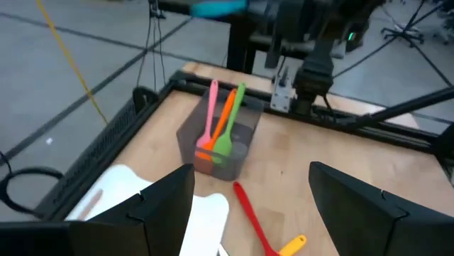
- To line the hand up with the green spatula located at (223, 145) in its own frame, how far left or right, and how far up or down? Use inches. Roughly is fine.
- Move the gripper 1 in to the left and 5 in down.
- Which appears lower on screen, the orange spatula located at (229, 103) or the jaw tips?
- The jaw tips are lower in the picture.
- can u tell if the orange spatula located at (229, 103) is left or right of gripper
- My answer: left.
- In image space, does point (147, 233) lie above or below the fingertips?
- In the picture, point (147, 233) is below the fingertips.
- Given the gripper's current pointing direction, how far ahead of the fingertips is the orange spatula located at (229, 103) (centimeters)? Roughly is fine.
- Roughly 41 cm ahead of the tips.
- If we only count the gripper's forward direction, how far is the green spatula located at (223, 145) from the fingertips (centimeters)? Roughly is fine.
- About 34 cm, forward only.
